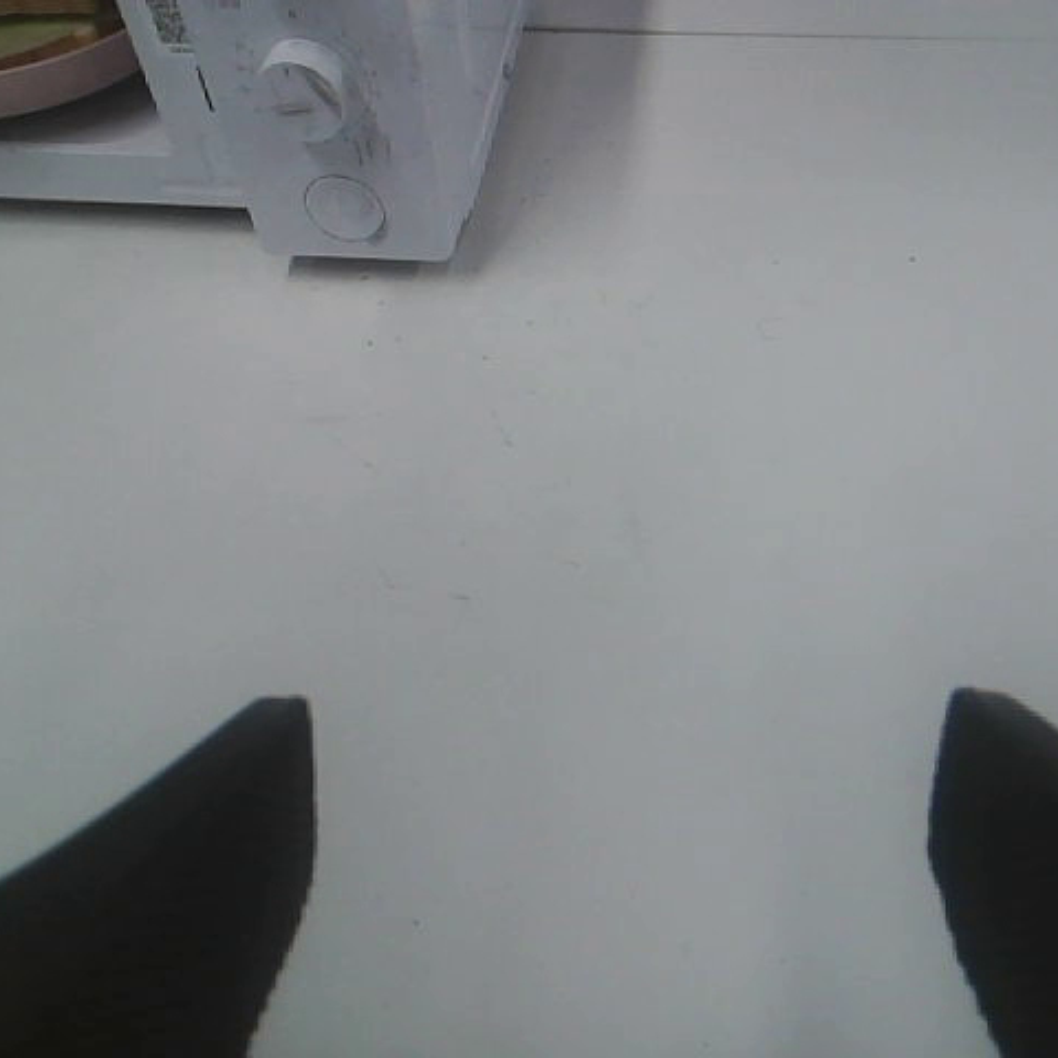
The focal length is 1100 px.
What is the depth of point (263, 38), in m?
0.445
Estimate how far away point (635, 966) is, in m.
0.337
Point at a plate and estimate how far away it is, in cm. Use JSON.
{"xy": [18, 84], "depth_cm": 51.7}
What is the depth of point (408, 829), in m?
0.366
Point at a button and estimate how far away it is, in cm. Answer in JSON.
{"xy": [342, 206], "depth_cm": 50.6}
